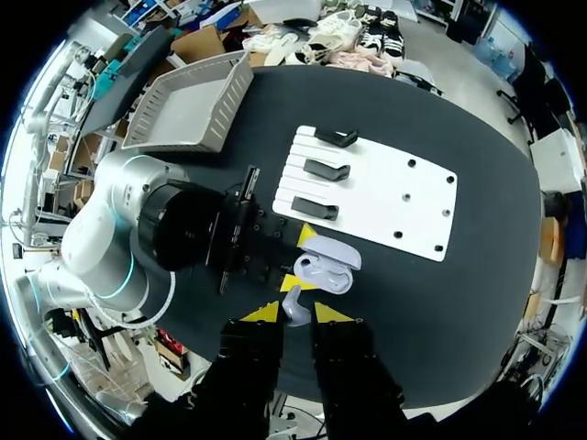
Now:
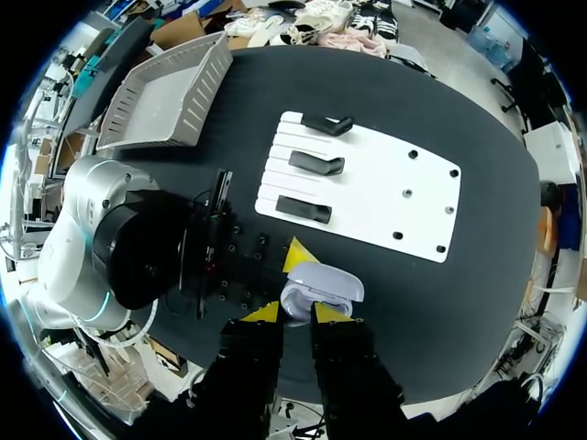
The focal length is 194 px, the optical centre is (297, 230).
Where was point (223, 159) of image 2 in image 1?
[245, 165]
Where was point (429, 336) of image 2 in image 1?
[430, 335]
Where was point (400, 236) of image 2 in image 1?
[400, 235]
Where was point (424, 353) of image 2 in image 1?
[425, 352]
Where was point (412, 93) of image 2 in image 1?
[412, 108]
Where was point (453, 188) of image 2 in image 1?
[450, 193]
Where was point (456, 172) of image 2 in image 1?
[452, 179]
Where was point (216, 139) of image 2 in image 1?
[239, 147]
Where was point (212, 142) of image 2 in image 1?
[235, 149]
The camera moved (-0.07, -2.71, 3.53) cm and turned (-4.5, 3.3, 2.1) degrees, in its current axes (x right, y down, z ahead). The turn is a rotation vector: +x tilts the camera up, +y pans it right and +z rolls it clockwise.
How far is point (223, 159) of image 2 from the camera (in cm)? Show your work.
Match in image 1: (245, 165)
Lens distortion: too large to triangulate
Depth ≈ 27.8 cm
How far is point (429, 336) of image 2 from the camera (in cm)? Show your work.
Match in image 1: (430, 335)
Lens distortion: too large to triangulate
Depth ≈ 24.9 cm
